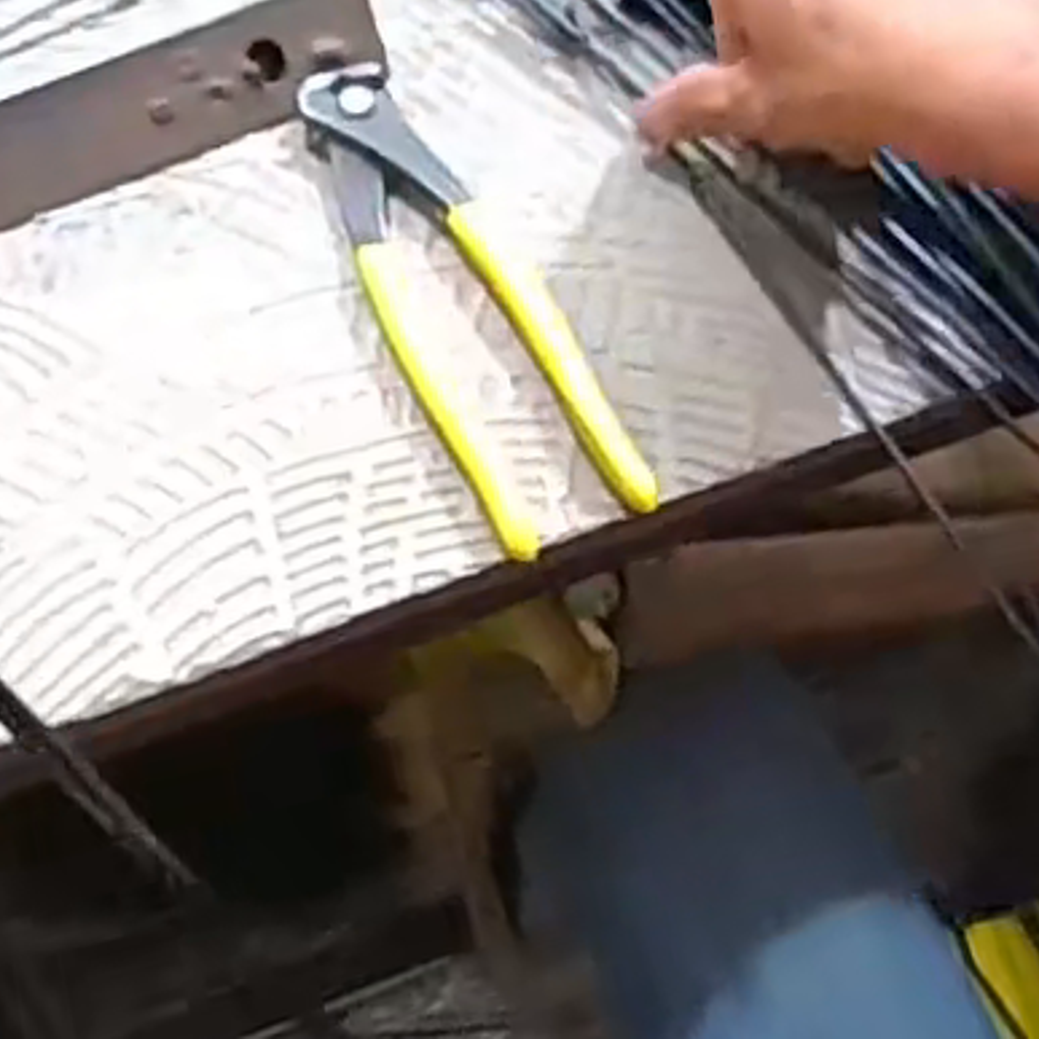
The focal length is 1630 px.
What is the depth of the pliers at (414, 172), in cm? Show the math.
Edges: (376, 63), (633, 514)
True span parallel to the image plane ≈ 15.0 cm
Apparent span = √((633 − 376)² + (514 − 63)²) = 519 px
Depth = focal length × true span / apparent span = 1630 × 15.0 / 519 = 47.1 cm
